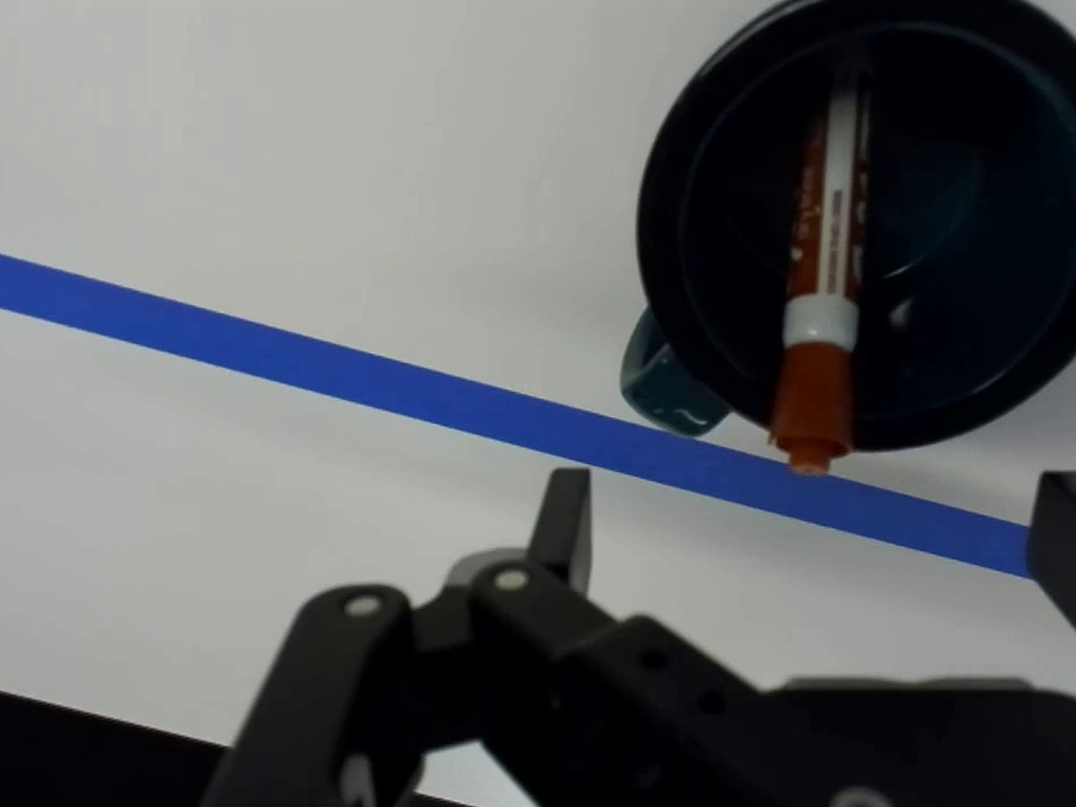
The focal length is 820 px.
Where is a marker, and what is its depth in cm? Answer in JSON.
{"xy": [823, 280], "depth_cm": 19.2}
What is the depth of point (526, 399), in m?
0.310
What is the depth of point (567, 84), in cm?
25.2
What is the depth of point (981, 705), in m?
0.093
